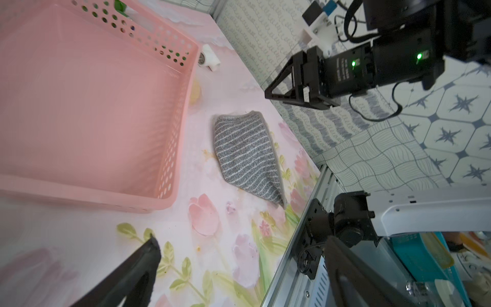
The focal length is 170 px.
The gap between the jaw tips and the dishcloth is about 303 millimeters.
